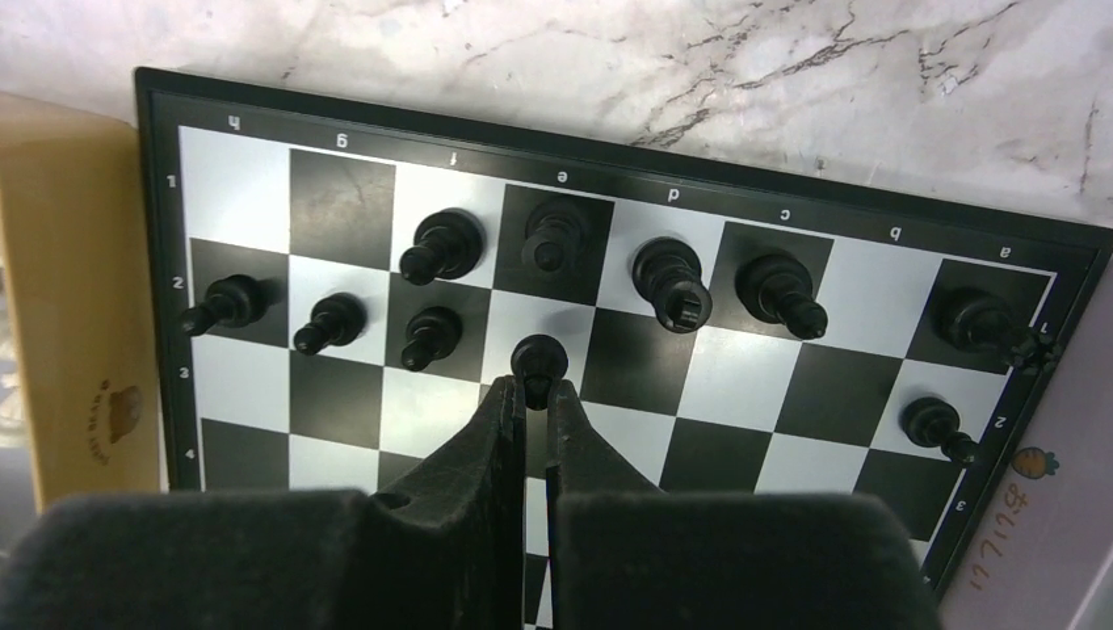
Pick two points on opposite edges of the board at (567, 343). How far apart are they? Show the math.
Actual size ≈ 27.8 cm
Edges: (152, 276), (1028, 418)
Size in the image = √((1028 - 152)² + (418 - 276)²) = 887 px
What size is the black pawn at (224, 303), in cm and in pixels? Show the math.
Actual size ≈ 2.4 cm
Edges: (180, 315), (264, 294)
Size in the image = √((264 - 180)² + (315 - 294)²) = 87 px
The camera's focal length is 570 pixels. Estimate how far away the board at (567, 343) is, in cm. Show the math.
Distance = focal length · actual size / size in the image = 570 · 27.8 / 887 = 17.9 cm
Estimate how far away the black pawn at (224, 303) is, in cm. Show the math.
Distance = focal length · actual size / size in the image = 570 · 2.4 / 87 = 15.7 cm
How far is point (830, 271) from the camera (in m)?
0.164
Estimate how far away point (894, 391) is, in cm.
17.5
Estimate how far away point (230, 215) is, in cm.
17.1
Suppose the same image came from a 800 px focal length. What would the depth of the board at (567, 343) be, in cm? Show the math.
Distance = focal length · actual size / size in the image = 800 · 27.8 / 887 = 25.1 cm
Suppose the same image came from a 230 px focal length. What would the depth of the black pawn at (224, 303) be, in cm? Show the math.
Distance = focal length · actual size / size in the image = 230 · 2.4 / 87 = 6.3 cm
